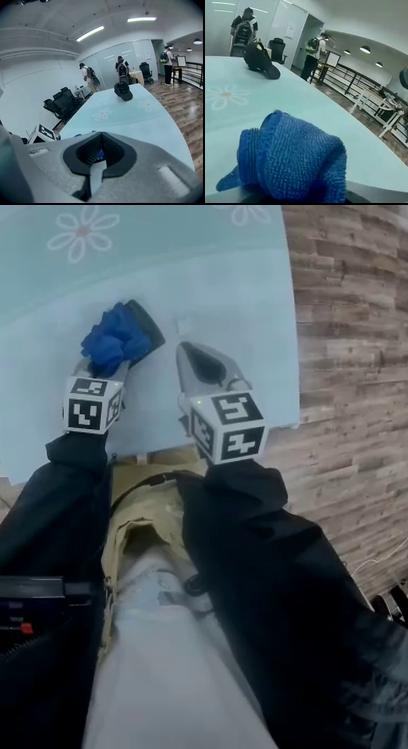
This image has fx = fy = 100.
**Question:** What distance is the spot at <228, 49> from the camera at?
**Answer:** about 248 cm

**Question:** Could you estimate how far the spot at <284, 50> is from the camera?
**Answer:** about 367 cm

**Question:** Of the two, the spot at <313, 28> and the spot at <325, 62>, which is closest to the camera?
**Answer:** the spot at <325, 62>

